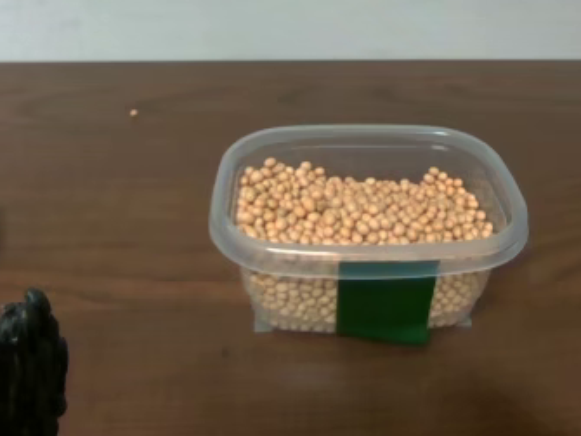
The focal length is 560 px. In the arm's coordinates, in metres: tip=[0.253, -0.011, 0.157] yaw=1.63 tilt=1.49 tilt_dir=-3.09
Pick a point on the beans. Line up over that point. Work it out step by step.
Beans: at (365, 205)
Going straight down, the gripper lands: below the picture
Offset right in the picture ≈ 0.021 m
Offset up in the picture ≈ 0.191 m
Picture right, in the arm's axes = (cos(yaw), sin(yaw)) = (cos(1.63), sin(1.63)) = (-0.059, 0.998)
Picture up, in the arm's axes = (-sin(yaw), cos(yaw)) = (-0.998, -0.059)
Move = offset right × picture right + offset up × picture up = 0.021 × (-0.059, 0.998) + 0.191 × (-0.998, -0.059) = (-0.192, 0.010) m
Goal = tip + move = (0.253, -0.011) + (-0.192, 0.010) = (0.061, -0.001) m
Length of the move = √((-0.192)² + 0.010²) = 0.192 m
Lined up already (within 0.02 m)? 0.192 ≥ 0.02, so no
